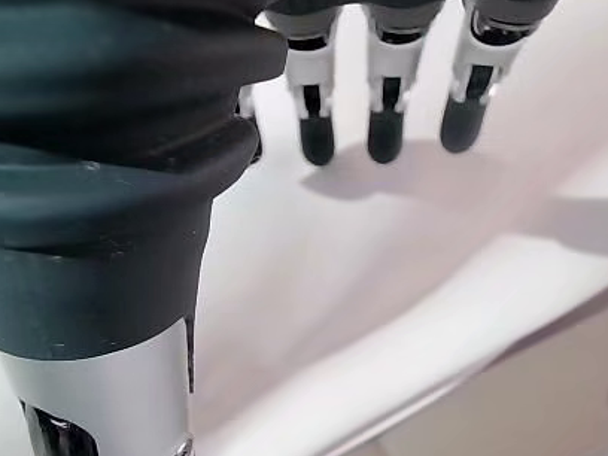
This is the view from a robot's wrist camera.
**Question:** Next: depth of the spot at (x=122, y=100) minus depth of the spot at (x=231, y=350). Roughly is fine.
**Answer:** about -154mm

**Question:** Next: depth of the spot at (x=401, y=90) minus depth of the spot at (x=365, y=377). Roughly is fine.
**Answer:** about -96mm

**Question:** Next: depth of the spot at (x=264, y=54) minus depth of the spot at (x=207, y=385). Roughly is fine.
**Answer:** about -139mm

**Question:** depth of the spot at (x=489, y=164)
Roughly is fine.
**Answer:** about 215mm

